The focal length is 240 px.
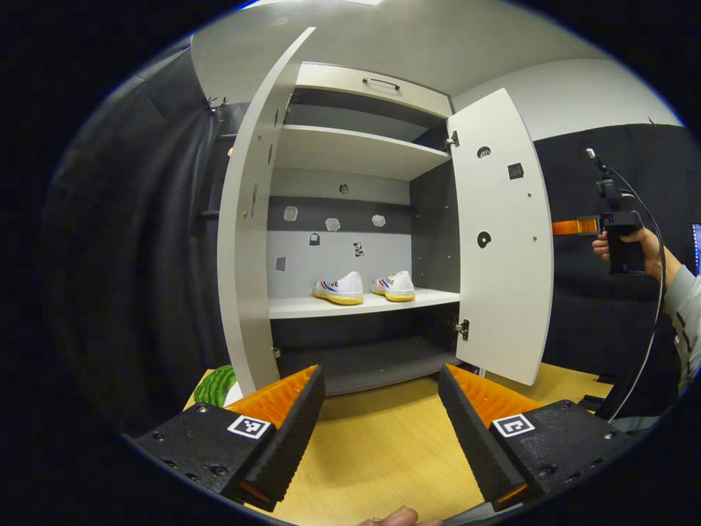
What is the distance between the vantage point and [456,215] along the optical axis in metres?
0.54

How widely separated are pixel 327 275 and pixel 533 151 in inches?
25.06

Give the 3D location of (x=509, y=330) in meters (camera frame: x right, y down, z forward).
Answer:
(0.315, 0.157, 0.371)

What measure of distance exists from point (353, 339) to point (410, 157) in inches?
24.61

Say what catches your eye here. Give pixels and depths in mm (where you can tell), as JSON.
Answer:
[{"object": "table", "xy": [381, 453]}, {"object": "shoe cabinet", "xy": [352, 153], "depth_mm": 551}]

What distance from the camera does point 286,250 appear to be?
0.65 meters

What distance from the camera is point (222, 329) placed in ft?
2.61

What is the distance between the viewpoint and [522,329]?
0.34 m

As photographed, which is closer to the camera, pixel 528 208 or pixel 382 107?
pixel 528 208

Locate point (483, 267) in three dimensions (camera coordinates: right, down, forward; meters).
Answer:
(0.288, 0.010, 0.448)

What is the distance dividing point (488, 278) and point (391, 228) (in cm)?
37.3

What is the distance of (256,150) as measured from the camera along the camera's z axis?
191mm

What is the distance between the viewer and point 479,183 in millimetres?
446

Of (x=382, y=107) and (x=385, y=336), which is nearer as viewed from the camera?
(x=382, y=107)

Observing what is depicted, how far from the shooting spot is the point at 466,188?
0.49 m

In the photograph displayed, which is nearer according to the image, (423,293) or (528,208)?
(528,208)

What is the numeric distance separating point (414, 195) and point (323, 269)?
400 millimetres

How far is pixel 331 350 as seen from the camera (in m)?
0.61
